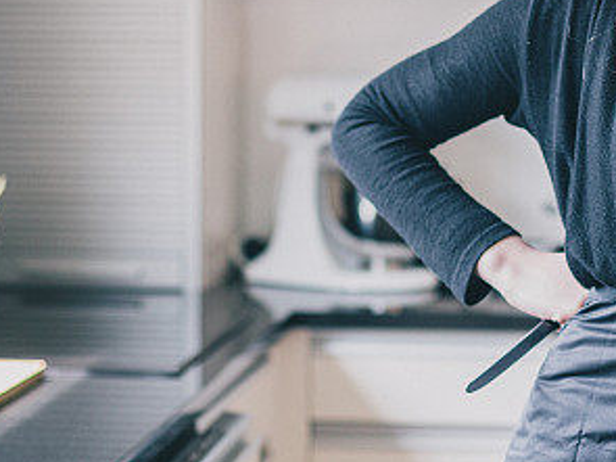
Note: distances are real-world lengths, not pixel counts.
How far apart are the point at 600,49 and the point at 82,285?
59.2 inches

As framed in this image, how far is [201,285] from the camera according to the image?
264cm

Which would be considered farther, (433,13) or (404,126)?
(433,13)

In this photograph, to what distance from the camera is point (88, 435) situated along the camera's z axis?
1666 millimetres

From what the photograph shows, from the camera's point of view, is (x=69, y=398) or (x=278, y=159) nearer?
(x=69, y=398)

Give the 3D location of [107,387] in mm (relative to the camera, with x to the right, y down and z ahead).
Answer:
(-253, 198, 1908)

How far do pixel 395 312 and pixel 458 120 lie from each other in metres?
0.99

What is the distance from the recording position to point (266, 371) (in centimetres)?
232

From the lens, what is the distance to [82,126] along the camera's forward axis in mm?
2658

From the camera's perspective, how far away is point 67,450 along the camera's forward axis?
1.60 m

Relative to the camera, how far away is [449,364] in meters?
2.41

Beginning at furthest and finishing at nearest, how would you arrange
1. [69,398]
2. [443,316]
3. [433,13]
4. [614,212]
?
[433,13], [443,316], [69,398], [614,212]

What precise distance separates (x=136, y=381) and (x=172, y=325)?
387 mm

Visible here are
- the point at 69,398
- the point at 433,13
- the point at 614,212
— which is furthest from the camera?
the point at 433,13

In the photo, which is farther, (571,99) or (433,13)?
(433,13)

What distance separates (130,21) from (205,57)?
0.48ft

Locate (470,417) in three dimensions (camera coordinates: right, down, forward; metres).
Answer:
(0.27, 0.30, 2.41)

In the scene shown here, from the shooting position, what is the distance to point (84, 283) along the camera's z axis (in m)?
2.67

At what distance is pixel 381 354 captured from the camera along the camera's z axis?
243 centimetres

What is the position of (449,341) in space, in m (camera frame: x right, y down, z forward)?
(0.23, 0.18, 2.42)

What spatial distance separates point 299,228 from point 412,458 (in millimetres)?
499

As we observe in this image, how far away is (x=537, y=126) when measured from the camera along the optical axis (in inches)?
56.7

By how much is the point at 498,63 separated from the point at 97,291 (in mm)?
1370
